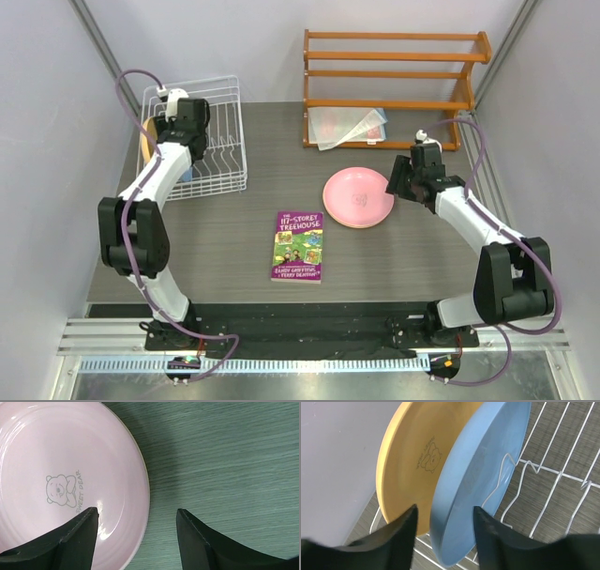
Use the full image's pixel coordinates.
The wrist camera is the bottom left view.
In image terms, is the pink plate @ (39, 463) left of the end effector?
yep
The pink plate @ (39, 463): still ahead of the fingertips after they advance 6 inches in the direction they face?
nope
